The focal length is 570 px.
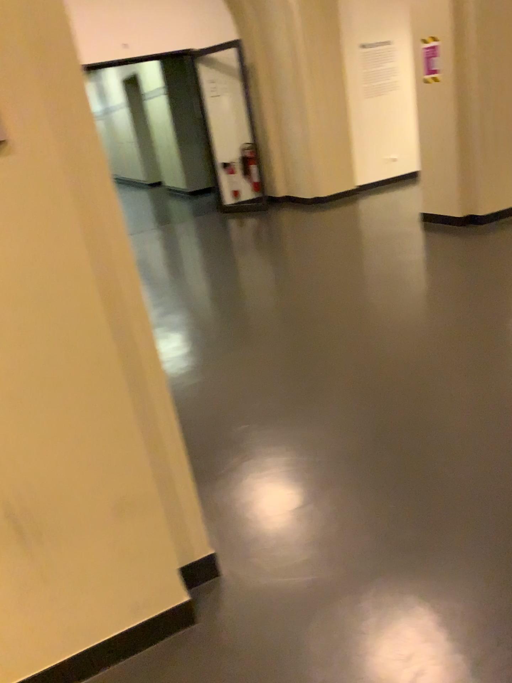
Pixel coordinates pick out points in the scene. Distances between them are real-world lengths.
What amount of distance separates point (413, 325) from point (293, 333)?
0.76 metres

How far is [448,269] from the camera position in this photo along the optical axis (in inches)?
172

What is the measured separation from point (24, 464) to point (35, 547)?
23 centimetres

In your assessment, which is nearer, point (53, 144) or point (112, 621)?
point (53, 144)

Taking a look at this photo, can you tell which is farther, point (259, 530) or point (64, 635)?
point (259, 530)

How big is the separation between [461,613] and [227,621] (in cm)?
67

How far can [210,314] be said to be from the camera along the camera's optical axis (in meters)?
4.30

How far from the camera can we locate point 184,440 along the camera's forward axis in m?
2.70

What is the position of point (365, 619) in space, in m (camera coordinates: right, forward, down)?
(0.31, 1.61, 0.81)

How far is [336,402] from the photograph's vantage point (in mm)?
2787

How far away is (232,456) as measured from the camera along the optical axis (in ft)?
8.22

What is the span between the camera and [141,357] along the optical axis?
5.09ft

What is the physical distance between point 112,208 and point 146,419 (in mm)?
588

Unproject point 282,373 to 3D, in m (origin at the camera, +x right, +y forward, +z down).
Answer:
(0.16, 3.19, 0.22)

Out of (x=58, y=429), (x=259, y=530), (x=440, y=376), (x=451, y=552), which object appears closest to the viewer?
(x=58, y=429)

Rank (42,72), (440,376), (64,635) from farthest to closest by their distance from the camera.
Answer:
(440,376), (64,635), (42,72)

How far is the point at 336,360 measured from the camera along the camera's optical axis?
10.6 ft

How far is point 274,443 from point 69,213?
159cm

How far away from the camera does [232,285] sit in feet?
16.0

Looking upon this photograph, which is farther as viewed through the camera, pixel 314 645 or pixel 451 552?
pixel 451 552

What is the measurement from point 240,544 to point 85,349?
101cm

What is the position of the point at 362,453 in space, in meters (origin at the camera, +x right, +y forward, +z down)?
(0.45, 2.36, 0.50)

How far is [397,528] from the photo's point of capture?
6.29 feet
